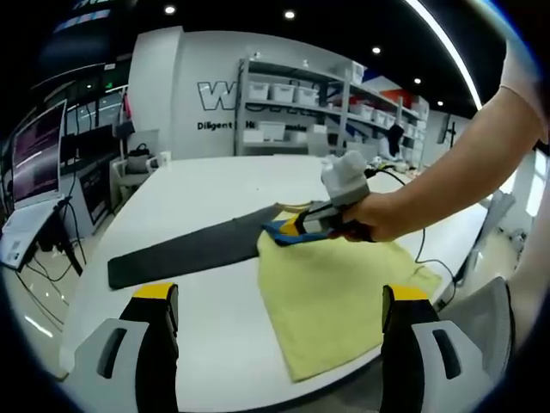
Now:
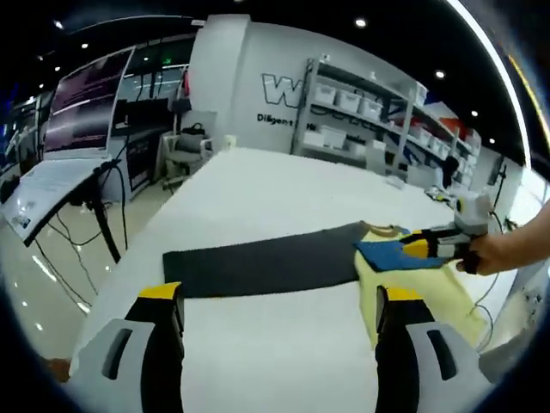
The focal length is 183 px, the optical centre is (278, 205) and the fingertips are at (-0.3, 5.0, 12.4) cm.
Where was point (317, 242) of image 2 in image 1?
[226, 229]
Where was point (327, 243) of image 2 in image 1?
[236, 229]
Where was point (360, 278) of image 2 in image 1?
[260, 254]
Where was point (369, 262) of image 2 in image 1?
[274, 239]
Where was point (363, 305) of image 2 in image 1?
[261, 277]
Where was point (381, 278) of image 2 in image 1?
[287, 252]
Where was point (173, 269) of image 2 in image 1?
[113, 272]
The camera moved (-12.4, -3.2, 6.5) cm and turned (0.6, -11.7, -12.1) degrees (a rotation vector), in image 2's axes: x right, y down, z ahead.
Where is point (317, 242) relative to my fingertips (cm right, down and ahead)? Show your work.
Match in image 1: (226, 229)
Lens distortion: too large to triangulate
Estimated depth ≈ 35.7 cm
Right of the camera ≈ 7.9 cm
Down from the camera ≈ 7.4 cm
Offset = (right, down, depth) - fingertips = (7.9, 7.4, 35.7) - (-0.3, 5.0, 12.4) = (8.2, 2.4, 23.3) cm
Would closing now pinch that exact spot? no
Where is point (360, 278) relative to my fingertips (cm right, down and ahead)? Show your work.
Match in image 1: (260, 254)
Lens distortion: too large to triangulate
Estimated depth ≈ 27.2 cm
Right of the camera ≈ 14.1 cm
Down from the camera ≈ 12.4 cm
Offset = (right, down, depth) - fingertips = (14.1, 12.4, 27.2) - (-0.3, 5.0, 12.4) = (14.4, 7.4, 14.8) cm
Would closing now pinch that exact spot? no
